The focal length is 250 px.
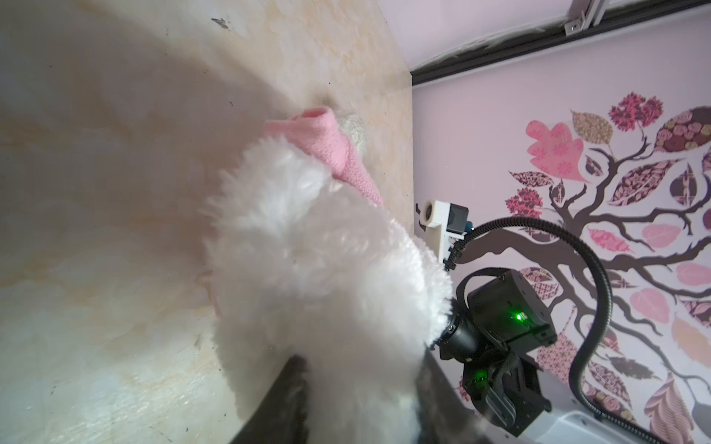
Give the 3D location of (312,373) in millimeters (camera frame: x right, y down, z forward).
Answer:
(-15, 49, 80)

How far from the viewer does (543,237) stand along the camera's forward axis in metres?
0.611

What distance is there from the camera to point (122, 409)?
13.7 cm

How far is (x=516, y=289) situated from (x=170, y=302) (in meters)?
0.298

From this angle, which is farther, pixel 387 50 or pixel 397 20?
pixel 397 20

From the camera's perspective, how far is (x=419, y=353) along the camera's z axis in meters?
0.079

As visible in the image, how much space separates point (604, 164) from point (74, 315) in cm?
85.1

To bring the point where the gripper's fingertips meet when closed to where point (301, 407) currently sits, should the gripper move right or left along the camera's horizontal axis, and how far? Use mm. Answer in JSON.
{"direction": "left", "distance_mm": 17}

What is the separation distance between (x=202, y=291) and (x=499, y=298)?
0.908 feet

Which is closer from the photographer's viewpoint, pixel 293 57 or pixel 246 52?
pixel 246 52

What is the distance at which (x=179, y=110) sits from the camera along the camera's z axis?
168 mm

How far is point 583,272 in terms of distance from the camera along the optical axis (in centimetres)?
57.1

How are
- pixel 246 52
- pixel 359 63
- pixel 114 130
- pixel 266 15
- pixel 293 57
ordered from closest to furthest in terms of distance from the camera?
pixel 114 130 → pixel 246 52 → pixel 266 15 → pixel 293 57 → pixel 359 63

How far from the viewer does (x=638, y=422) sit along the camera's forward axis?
508 millimetres

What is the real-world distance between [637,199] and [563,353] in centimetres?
36.0

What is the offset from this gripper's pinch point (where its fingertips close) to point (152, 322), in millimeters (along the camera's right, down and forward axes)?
(-125, 13, 57)

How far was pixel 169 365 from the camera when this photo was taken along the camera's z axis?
158mm

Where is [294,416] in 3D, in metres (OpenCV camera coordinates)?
(-0.018, 0.052, 0.068)

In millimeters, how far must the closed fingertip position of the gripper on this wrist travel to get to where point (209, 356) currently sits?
146

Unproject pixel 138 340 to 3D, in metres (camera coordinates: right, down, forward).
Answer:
(-0.129, 0.071, 0.145)

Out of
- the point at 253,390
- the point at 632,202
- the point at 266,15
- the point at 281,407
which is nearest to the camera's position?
the point at 281,407

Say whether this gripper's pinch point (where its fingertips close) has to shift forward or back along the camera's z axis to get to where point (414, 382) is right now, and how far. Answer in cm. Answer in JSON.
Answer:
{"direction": "back", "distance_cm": 1.9}

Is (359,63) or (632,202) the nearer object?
(359,63)

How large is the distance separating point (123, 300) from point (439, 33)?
2.573ft

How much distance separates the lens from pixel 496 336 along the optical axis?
0.267 meters

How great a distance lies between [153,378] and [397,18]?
2.370 feet

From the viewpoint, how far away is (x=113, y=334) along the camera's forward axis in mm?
135
